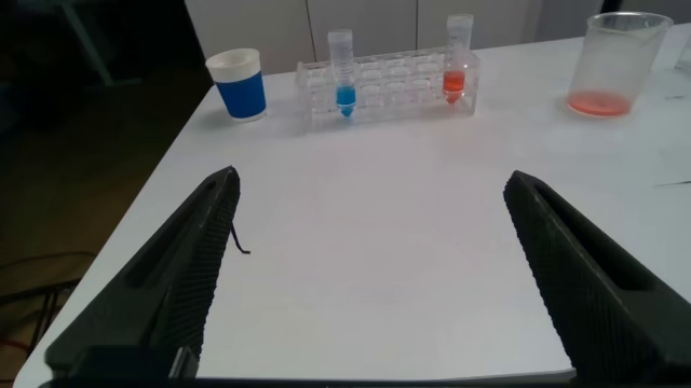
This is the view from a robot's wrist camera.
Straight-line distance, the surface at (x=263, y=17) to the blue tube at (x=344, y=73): 94.0 centimetres.
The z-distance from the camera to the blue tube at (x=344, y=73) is 44.8 centimetres.
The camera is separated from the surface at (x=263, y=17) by 122.0 centimetres.
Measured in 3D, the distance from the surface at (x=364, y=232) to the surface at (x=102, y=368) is 28.5 centimetres.
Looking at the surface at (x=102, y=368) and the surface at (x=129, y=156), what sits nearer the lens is the surface at (x=102, y=368).
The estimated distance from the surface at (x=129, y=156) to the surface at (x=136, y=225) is 201.4 centimetres.
